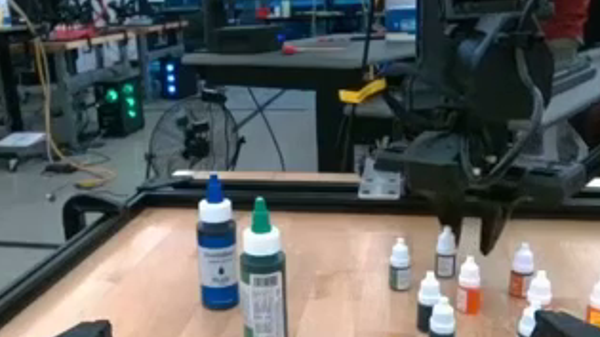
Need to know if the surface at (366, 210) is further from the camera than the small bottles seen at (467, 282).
Yes.
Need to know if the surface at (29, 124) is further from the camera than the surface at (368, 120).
Yes.
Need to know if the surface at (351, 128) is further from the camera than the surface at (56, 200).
No.
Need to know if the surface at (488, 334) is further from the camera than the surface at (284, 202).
No.
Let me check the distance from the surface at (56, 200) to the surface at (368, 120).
237.2 centimetres.
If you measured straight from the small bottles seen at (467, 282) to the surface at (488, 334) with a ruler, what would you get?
4.9 centimetres.
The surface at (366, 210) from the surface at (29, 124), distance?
348.0 centimetres.
